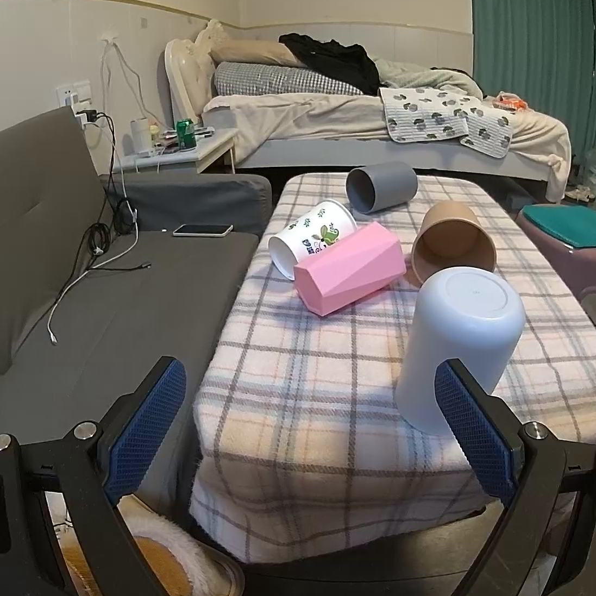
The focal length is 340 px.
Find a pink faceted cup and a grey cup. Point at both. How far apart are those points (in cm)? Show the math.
Pink faceted cup: pixel (365, 261), depth ≈ 29.9 cm
Grey cup: pixel (374, 187), depth ≈ 45.9 cm
Gap in the image plane ≈ 11.7 cm
Depth gap = 45.9 − 29.9 = 16.0 cm
Total distance = √(gap in the image plane² + depth gap²) = √(11.7² + 16.0²) = 19.8 cm
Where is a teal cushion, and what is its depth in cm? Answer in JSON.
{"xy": [579, 227], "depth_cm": 54.8}
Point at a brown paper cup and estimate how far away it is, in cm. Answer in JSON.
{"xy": [450, 239], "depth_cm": 37.1}
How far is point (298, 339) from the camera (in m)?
0.288
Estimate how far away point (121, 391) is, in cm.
46.0
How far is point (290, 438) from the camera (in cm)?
20.7
